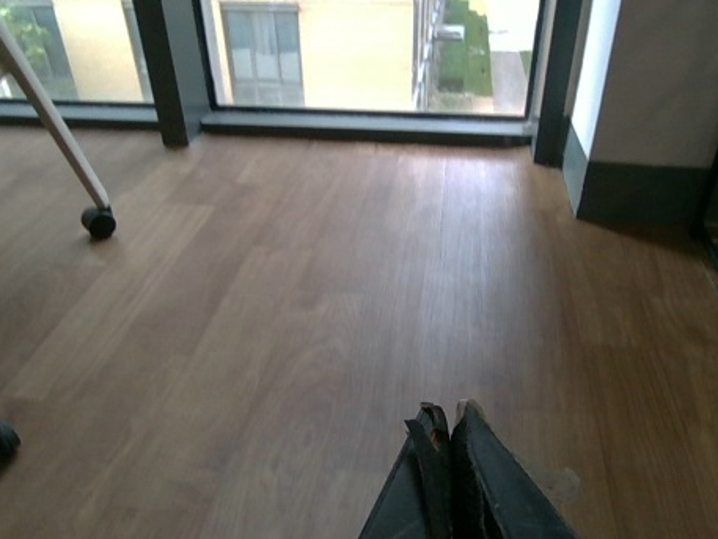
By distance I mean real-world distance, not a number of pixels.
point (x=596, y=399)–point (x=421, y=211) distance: 0.51 m
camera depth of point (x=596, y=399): 0.73 m
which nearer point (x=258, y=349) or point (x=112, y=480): point (x=112, y=480)
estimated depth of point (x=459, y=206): 1.15 m
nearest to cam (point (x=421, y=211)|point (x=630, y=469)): point (x=630, y=469)
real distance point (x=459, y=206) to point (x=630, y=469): 0.61 m
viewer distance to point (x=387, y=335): 0.84 m
